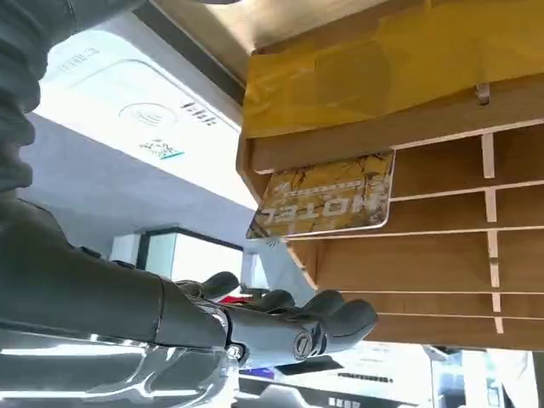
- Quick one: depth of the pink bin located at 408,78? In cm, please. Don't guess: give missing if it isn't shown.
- missing
- How far is the point at 421,226 away from the rack located at 516,264? In cm, please. Don't guess: give missing if it isn't shown.
- approximately 6.2 cm
- How far does the camera sit from the point at 429,253? In cm, please.
- approximately 20.6 cm
- Distance of the point at 521,66 from the lens? In cm, please.
- approximately 11.9 cm
